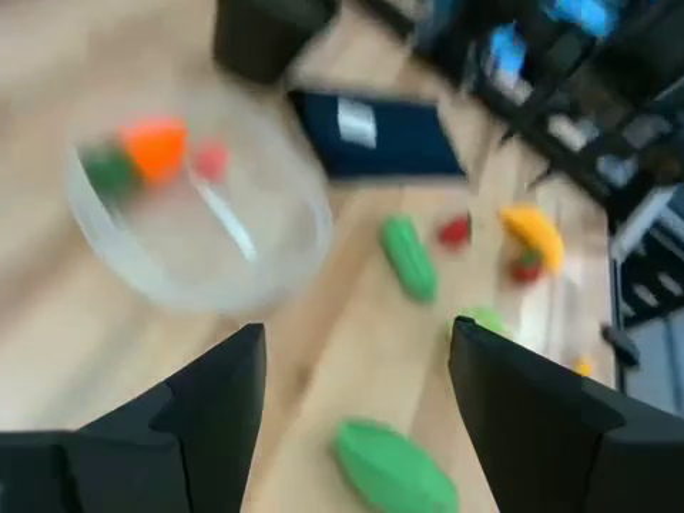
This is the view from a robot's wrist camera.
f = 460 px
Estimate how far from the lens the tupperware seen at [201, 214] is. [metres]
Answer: approximately 0.361 metres
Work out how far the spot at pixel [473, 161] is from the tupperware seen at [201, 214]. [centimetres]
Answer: approximately 41.1 centimetres
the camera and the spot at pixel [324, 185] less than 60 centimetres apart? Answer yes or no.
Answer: yes
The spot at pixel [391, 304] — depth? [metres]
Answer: approximately 0.422 metres
